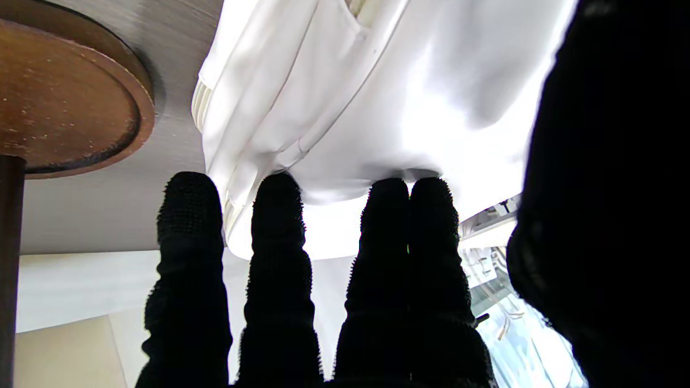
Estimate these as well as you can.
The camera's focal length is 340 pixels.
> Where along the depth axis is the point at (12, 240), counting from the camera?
Depth: 16.4 cm.
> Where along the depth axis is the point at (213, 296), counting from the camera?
Depth: 9.7 cm.
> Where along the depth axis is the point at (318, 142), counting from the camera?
Depth: 11.0 cm.
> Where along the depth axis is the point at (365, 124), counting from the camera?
Depth: 10.3 cm.
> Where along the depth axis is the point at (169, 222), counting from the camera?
Depth: 9.8 cm.
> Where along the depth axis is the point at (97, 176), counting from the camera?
Depth: 22.3 cm.
